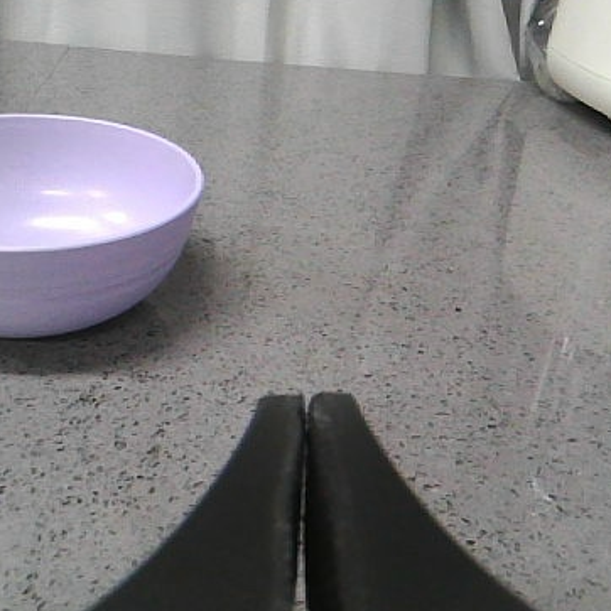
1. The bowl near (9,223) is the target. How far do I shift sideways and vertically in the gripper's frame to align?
left by 0.13 m and down by 0.05 m
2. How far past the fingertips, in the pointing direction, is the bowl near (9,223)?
0.25 m
